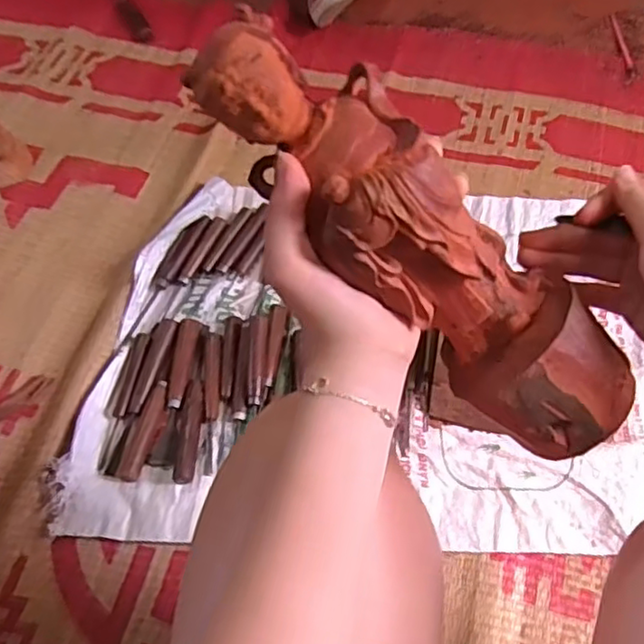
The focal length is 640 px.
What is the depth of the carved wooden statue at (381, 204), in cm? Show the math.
Endpoints: (222, 24), (599, 443)
Actual span: about 27.6 cm
Span in pixels = sqrt((599 - 222)^2 + (443 - 24)^2) = 564 px
Depth = focal length * actual span / span in pixels = 640 * 27.6 / 564 = 31.3 cm
